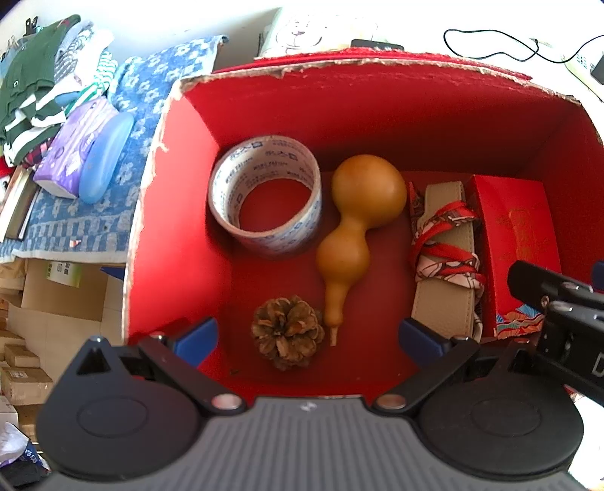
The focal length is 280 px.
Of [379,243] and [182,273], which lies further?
[379,243]

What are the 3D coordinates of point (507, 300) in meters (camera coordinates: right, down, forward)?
(0.137, 0.035, 0.160)

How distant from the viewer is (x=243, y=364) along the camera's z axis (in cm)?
20.3

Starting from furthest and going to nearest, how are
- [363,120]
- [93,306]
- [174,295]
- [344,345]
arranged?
[93,306] → [344,345] → [363,120] → [174,295]

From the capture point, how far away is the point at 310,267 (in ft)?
0.713

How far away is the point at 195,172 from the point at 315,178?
79 mm

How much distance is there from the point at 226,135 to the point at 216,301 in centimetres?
12.2

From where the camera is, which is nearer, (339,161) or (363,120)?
(363,120)

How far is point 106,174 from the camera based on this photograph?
0.277 metres

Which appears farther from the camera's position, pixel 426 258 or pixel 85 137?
pixel 85 137

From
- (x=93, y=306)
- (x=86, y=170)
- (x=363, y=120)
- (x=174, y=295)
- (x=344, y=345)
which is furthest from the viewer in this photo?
(x=93, y=306)

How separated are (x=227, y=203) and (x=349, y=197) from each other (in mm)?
95

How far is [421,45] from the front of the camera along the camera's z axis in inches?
11.59

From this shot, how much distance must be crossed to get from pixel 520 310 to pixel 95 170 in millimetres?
468

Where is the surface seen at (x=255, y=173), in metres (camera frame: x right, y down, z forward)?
(-0.048, -0.065, 0.230)

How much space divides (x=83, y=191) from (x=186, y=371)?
345 mm

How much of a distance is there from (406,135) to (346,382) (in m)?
0.189

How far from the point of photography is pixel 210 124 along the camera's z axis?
0.173 metres

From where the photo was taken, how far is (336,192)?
0.194 meters

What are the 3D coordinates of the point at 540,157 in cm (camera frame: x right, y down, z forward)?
(20.1, -8.2, 17.6)

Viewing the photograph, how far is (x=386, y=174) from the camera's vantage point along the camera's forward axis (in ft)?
0.601

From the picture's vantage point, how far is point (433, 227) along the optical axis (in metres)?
0.177

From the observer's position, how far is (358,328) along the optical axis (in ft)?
0.663
